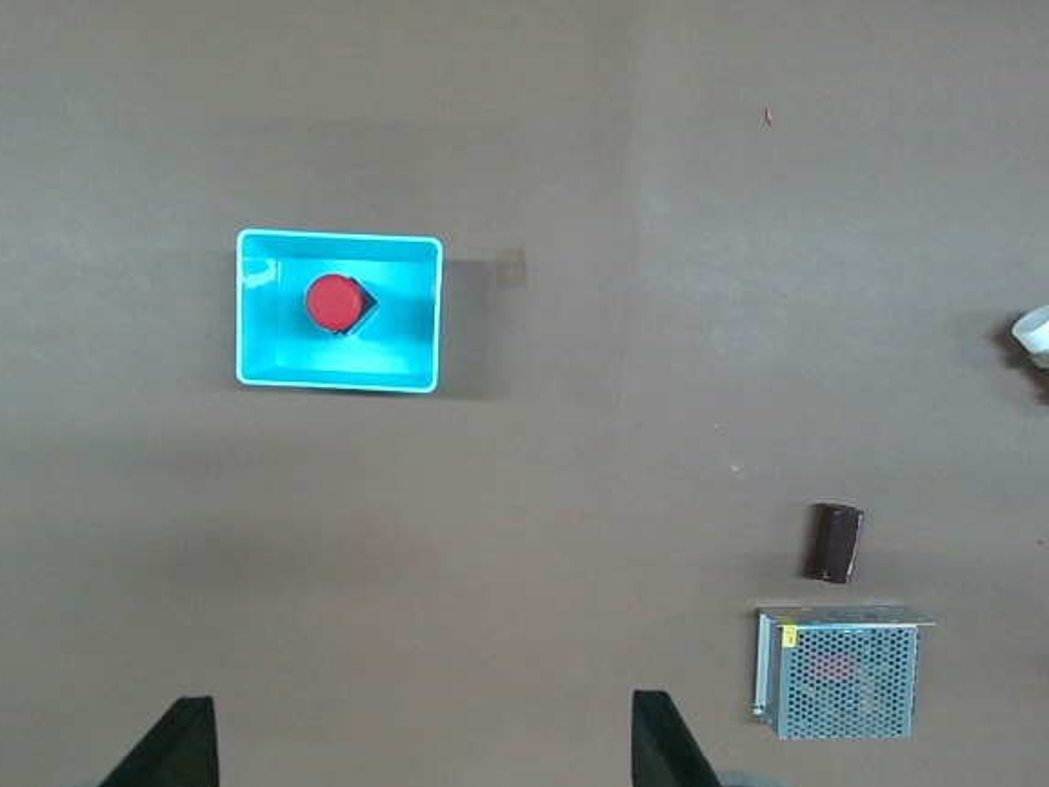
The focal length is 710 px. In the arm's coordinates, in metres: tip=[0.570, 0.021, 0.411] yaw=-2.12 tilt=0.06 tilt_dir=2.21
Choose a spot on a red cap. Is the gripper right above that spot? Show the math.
Red cap: pixel (335, 300)
Going straight down, the gripper lands at: (471, 448)
Gap right in the image ≈ -0.090 m
Gap up in the image ≈ 0.117 m
Image right, in the arm's axes = (cos(yaw), sin(yaw)) = (cos(-2.12), sin(-2.12)) = (-0.522, -0.853)
Image up, in the arm's axes = (-sin(yaw), cos(yaw)) = (0.853, -0.522)
Move = gap right · image right + gap up · image up = -0.090 · (-0.522, -0.853) + 0.117 · (0.853, -0.522) = (0.147, 0.016) m
New position = tip + move = (0.570, 0.021) + (0.147, 0.016) = (0.717, 0.037) m
Distance to move = √(0.147² + 0.016²) = 0.148 m
Lined up (within 0.02 m)? 0.148 ≥ 0.02, so no
